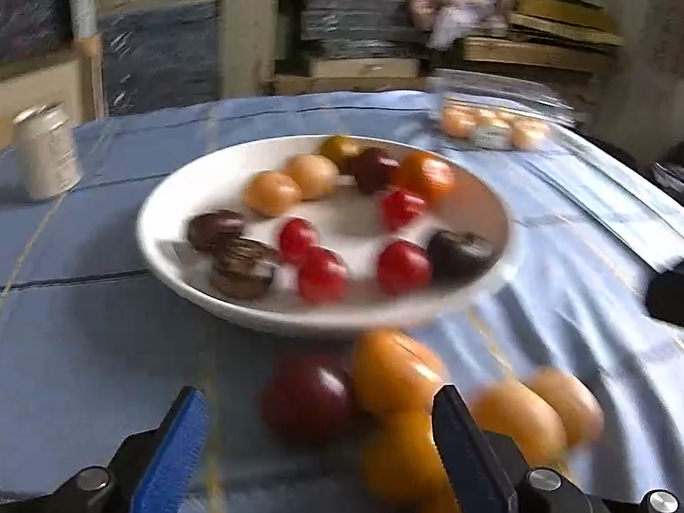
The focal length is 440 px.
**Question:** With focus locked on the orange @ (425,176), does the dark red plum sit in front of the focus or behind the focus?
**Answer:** In front of the focus

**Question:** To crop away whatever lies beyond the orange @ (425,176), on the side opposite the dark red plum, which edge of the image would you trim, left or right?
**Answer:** Right

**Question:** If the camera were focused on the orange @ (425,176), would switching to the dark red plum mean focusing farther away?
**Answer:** No

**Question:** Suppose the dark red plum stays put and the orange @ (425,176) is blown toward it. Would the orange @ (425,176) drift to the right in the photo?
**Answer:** No

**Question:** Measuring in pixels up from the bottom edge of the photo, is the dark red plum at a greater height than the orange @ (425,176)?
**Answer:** No

